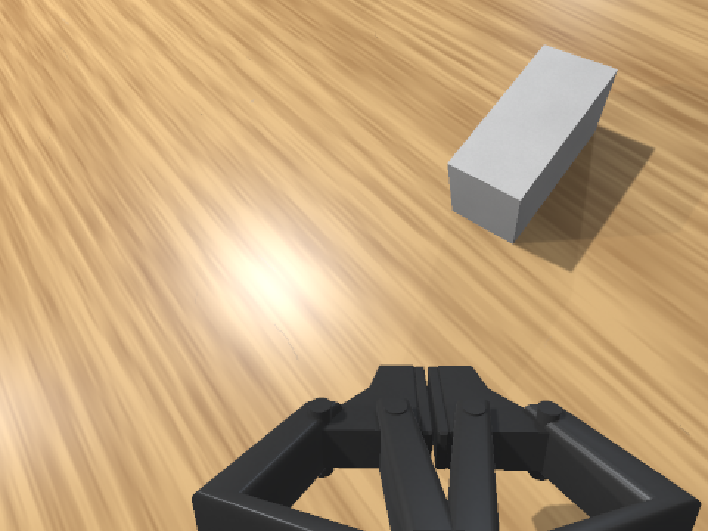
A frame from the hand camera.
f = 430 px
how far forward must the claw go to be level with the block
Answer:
Around 8.4 centimeters to go.
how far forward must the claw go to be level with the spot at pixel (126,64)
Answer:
Around 23.9 centimeters to go.
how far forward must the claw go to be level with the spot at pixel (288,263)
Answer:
Around 10.7 centimeters to go.
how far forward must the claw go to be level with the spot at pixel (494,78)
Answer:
Around 16.1 centimeters to go.
